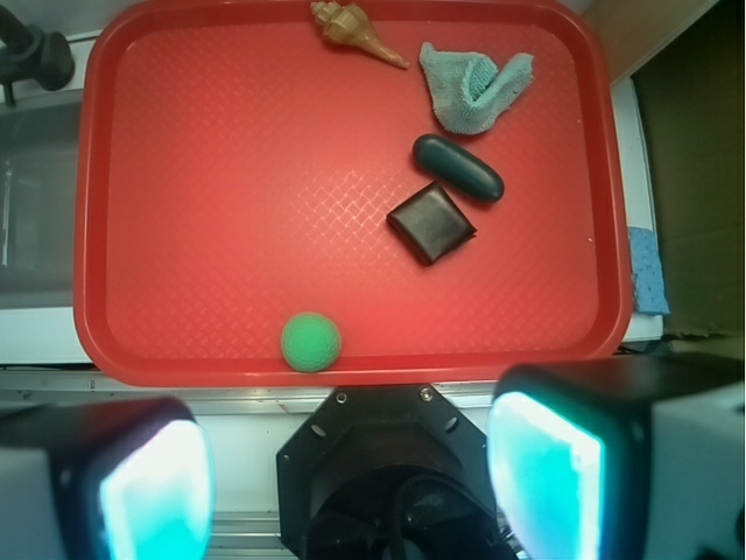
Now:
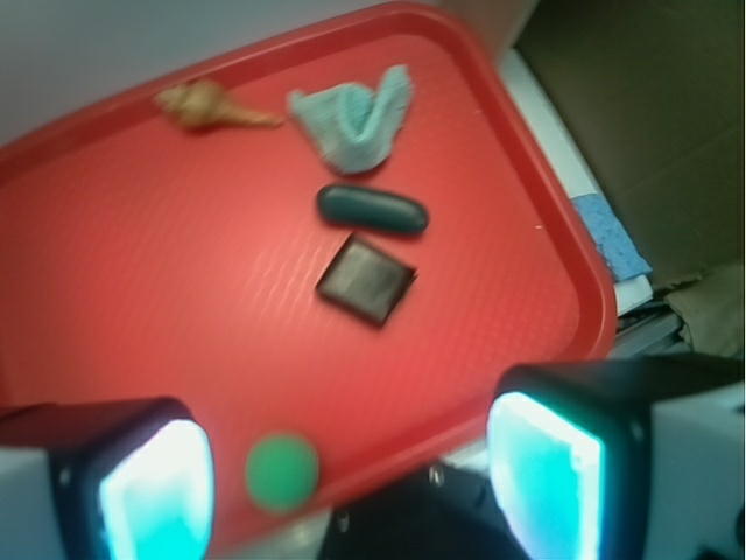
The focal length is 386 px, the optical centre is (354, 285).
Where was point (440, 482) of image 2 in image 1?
[427, 399]
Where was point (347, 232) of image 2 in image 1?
[429, 180]
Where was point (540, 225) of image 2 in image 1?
[591, 238]
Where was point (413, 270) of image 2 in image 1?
[473, 230]
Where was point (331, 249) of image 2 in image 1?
[411, 188]
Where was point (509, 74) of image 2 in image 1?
[619, 99]
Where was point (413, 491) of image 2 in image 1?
[404, 397]
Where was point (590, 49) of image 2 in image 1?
[695, 106]
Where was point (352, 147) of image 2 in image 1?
[463, 110]
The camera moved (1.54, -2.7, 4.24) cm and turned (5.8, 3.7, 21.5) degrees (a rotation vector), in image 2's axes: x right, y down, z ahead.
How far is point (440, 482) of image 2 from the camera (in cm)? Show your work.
Match in image 1: (427, 399)
Lens distortion: small
Corrected for the turn = (427, 399) rotated by (-5.8, -3.7, -21.5) degrees = (448, 409)
Disparity in y = 409 − 482 = -73 px
Pixels from centre = 409 − 285 = 124 px
Depth = (focal length × move down − pixels from centre × move ahead) / disparity = (386 × (-2.7) − 124 × 4.24) / (-73) = (-1042.2 − 525.76) / (-73) = -1567.96 / (-73) = 21.5 cm
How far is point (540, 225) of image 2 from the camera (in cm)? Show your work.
Match in image 1: (591, 238)
Lens distortion: too large to triangulate
Depth ≈ 26.7 cm
